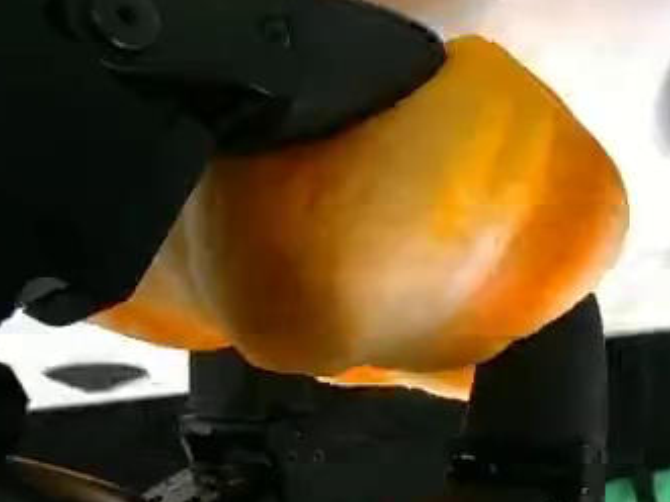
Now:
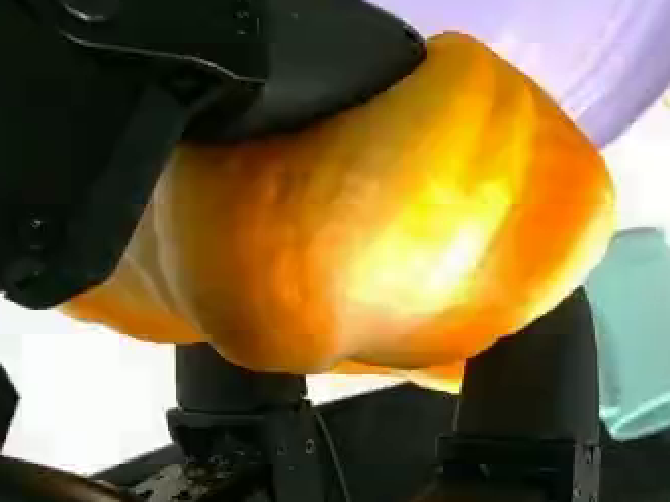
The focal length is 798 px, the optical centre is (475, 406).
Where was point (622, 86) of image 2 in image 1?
out of view
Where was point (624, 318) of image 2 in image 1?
out of view
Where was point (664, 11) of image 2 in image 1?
out of view
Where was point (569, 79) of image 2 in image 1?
out of view
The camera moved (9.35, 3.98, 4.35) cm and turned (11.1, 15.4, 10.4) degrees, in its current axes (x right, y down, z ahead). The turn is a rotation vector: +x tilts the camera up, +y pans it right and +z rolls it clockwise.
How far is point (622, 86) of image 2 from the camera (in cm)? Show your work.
Match in image 1: out of view, so can't triangulate
Depth ≈ 26.1 cm
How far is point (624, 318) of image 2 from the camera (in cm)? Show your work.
Match in image 1: out of view, so can't triangulate
Depth ≈ 40.5 cm
